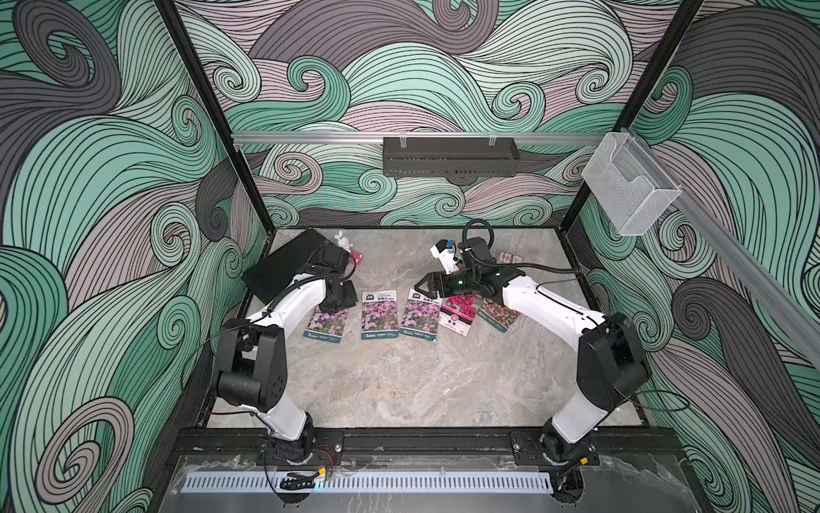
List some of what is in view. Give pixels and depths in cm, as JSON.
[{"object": "white slotted cable duct", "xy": [225, 483], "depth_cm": 71.1}, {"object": "black base rail", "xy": [190, 447], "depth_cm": 75.5}]
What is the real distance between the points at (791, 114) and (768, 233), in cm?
21.0
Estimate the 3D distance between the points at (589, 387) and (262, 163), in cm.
109.5
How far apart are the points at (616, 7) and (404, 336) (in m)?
0.986
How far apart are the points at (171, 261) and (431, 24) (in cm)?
85.7
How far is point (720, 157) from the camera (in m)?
0.664
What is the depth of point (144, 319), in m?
0.670
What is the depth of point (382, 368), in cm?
87.6
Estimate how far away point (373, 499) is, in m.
0.687
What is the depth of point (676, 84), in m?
0.769
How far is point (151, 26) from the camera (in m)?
0.698
